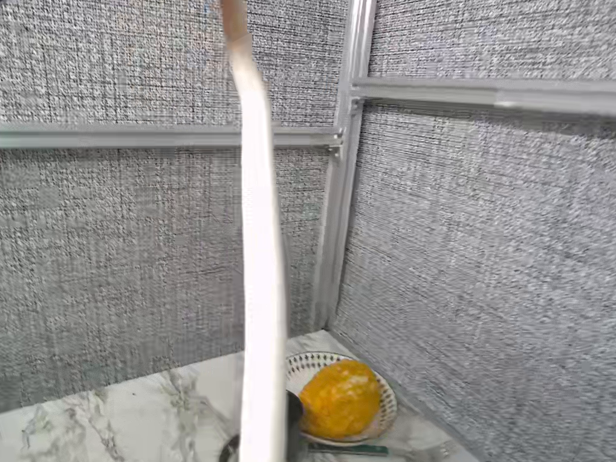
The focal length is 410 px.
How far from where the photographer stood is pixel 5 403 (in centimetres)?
60.1

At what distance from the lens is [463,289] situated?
690mm

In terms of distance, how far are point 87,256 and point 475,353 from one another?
0.649 m

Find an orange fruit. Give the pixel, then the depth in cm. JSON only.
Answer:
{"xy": [341, 396], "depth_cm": 59.3}

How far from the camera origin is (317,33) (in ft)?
2.529

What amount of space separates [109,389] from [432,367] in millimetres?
569

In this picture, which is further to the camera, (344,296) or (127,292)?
(344,296)

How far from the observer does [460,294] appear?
69.2 cm

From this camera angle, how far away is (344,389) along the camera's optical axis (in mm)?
602

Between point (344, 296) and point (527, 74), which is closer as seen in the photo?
point (527, 74)

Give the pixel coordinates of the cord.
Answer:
(263, 294)

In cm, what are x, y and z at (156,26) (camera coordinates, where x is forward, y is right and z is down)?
(61.3, -23.1, -28.5)

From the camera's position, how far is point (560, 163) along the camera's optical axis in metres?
0.566

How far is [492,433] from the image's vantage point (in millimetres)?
651

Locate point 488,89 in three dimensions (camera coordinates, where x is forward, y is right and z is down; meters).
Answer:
(0.587, 0.233, -0.171)

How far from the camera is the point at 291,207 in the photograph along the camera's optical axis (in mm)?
837

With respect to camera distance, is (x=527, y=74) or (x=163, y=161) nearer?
(x=527, y=74)

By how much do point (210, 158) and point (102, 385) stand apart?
440mm

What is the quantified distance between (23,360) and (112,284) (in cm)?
18.4

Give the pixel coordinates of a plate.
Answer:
(310, 364)
